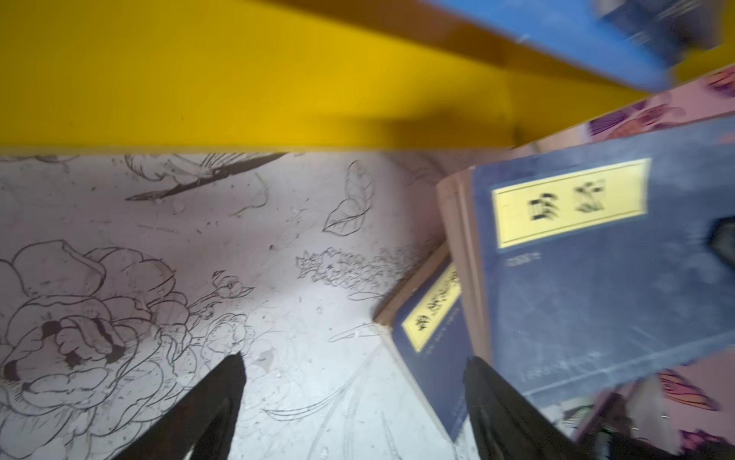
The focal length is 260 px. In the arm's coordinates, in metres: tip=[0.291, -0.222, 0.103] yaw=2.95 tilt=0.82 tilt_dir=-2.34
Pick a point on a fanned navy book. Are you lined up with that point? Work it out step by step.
Fanned navy book: pixel (598, 286)
Where the gripper would land if it went straight down: (279, 331)
Offset right in the picture ≈ 0.149 m
Offset up in the picture ≈ 0.026 m
Picture right, in the arm's axes = (cos(yaw), sin(yaw)) = (cos(2.95), sin(2.95)) = (-0.982, 0.190)
Picture up, in the arm's axes = (-sin(yaw), cos(yaw)) = (-0.190, -0.982)
Move = offset right × picture right + offset up × picture up = 0.149 × (-0.982, 0.190) + 0.026 × (-0.190, -0.982) = (-0.151, 0.003) m
New position = tip + move = (0.291, -0.222) + (-0.151, 0.003) = (0.140, -0.219) m
Length of the move = √((-0.151)² + 0.003²) = 0.151 m
Lined up (within 0.02 m)? 0.151 ≥ 0.02, so no
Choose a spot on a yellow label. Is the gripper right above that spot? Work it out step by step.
Yellow label: pixel (542, 208)
Where the gripper would land if it went straight down: (279, 331)
Offset right in the picture ≈ 0.107 m
Offset up in the picture ≈ 0.066 m
Picture right, in the arm's axes = (cos(yaw), sin(yaw)) = (cos(2.95), sin(2.95)) = (-0.982, 0.190)
Picture up, in the arm's axes = (-sin(yaw), cos(yaw)) = (-0.190, -0.982)
Move = offset right × picture right + offset up × picture up = 0.107 × (-0.982, 0.190) + 0.066 × (-0.190, -0.982) = (-0.118, -0.044) m
New position = tip + move = (0.291, -0.222) + (-0.118, -0.044) = (0.173, -0.266) m
Length of the move = √((-0.118)² + (-0.044)²) = 0.126 m
Lined up (within 0.02 m)? 0.126 ≥ 0.02, so no
